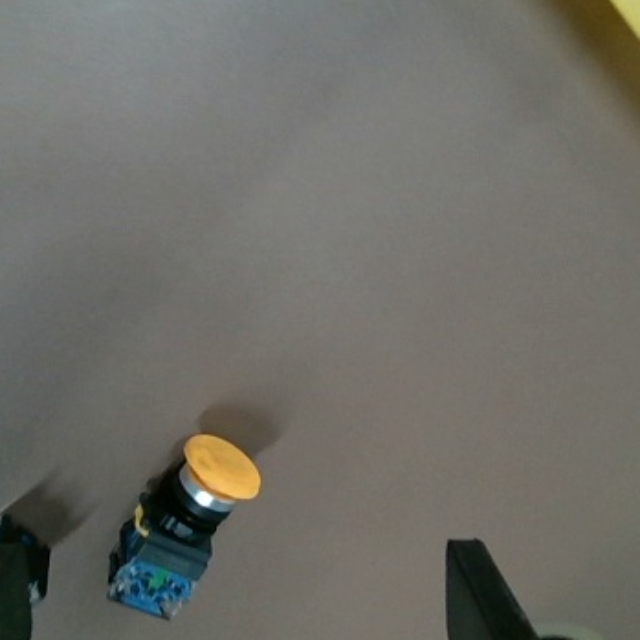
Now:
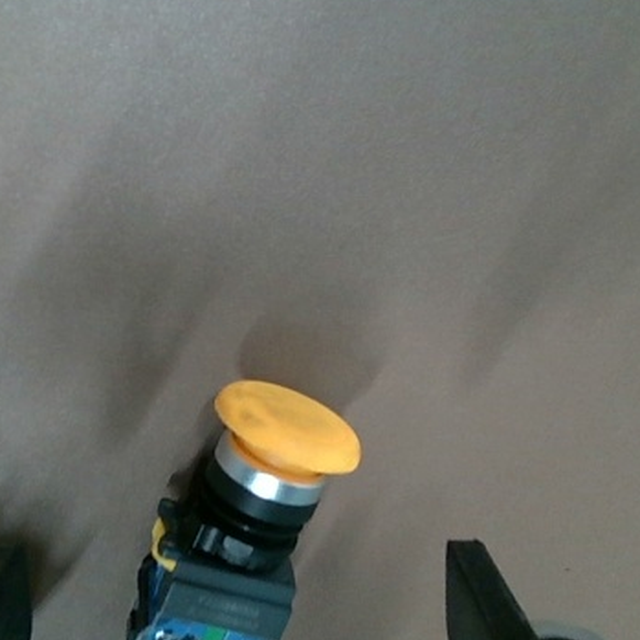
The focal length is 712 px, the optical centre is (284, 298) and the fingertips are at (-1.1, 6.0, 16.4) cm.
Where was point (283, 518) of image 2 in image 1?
[211, 517]
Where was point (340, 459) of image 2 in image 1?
[247, 491]
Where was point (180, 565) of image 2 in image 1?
[151, 534]
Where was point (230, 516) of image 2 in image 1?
[182, 511]
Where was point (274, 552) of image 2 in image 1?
[202, 534]
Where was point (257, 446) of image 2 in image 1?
[203, 478]
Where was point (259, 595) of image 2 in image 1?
[191, 555]
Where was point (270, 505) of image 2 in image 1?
[205, 509]
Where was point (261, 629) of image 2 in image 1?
[188, 574]
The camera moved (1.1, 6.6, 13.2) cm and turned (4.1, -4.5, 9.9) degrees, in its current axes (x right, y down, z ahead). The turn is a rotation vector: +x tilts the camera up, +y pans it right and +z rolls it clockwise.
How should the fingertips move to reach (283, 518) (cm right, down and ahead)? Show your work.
Same point in image 1: (211, 517)
Lens distortion: small
With the camera's turn undone = (211, 517) rotated by (-4.1, 4.5, -9.9) degrees = (310, 578)
Parallax in y = 578 - 518 = 60 px
Pixels from centre = 578 - 298 = 280 px
Depth = (focal length * move down - pixels from centre * move ahead) / parallax = (712 * 6.6 - 280 * 13.2) / 60 = (4699.2 - 3696) / 60 = 1003.2 / 60 = 16.7 cm
Right of the camera = (x - centre x) * depth / focal length = (283 - 284) * 16.7 / 712 = 0.0 cm
Down from the camera = (y - centre y) * depth / focal length = (518 - 298) * 16.7 / 712 = 5.2 cm
From the fingertips = (right, down, depth) - fingertips = (0.0, 5.2, 16.7) - (-1.1, 6.0, 16.4) = (1.1, -0.8, 0.3) cm
Would the fingertips close on that exact spot? yes
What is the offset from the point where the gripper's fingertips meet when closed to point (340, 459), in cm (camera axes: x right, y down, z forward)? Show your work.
Same point in image 1: (247, 491)
Lens distortion: small
With the camera's turn undone = (247, 491) rotated by (-4.1, 4.5, -9.9) degrees = (341, 546)
Parallax in y = 546 - 459 = 87 px
Pixels from centre = 546 - 298 = 248 px
Depth = (focal length * move down - pixels from centre * move ahead) / parallax = (712 * 6.6 - 248 * 13.2) / 87 = (4699.2 - 3273.6) / 87 = 1425.6 / 87 = 16.4 cm
Right of the camera = (x - centre x) * depth / focal length = (340 - 284) * 16.4 / 712 = 1.3 cm
Down from the camera = (y - centre y) * depth / focal length = (459 - 298) * 16.4 / 712 = 3.7 cm
From the fingertips = (right, down, depth) - fingertips = (1.3, 3.7, 16.4) - (-1.1, 6.0, 16.4) = (2.4, -2.3, 0.0) cm
Would the fingertips close on that exact spot? no
